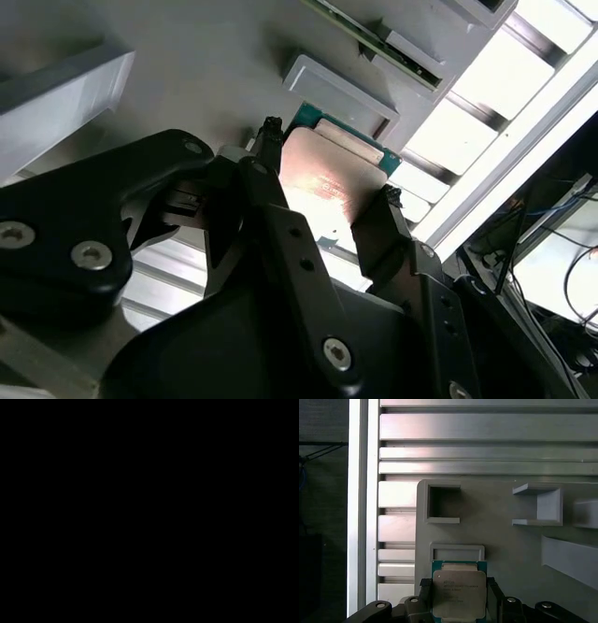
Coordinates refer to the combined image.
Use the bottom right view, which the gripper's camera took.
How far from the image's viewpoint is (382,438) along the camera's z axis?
0.711 ft

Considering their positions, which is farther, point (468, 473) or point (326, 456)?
point (326, 456)

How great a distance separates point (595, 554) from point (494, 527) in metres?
0.09

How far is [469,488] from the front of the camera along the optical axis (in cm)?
20.8

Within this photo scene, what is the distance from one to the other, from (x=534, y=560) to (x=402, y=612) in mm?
157

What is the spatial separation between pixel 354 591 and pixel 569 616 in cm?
21.2

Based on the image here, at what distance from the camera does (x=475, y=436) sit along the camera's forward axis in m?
0.21

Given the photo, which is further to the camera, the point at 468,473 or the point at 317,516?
the point at 317,516

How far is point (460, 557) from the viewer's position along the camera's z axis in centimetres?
19.7

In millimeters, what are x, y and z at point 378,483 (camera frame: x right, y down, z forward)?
(-81, -34, 217)

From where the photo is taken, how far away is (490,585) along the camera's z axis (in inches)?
5.49

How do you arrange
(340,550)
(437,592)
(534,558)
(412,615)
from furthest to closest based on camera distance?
(340,550), (534,558), (437,592), (412,615)

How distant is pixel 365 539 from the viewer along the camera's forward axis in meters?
0.22

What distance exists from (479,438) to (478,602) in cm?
17.2

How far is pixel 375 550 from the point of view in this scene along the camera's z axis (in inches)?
8.49

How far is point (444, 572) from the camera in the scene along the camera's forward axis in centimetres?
14.7

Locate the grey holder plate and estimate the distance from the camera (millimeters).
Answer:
[504,544], 206 millimeters

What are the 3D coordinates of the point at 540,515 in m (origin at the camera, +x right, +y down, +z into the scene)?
(0.100, 0.003, 0.198)

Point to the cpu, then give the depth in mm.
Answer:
(459, 594), 145 mm
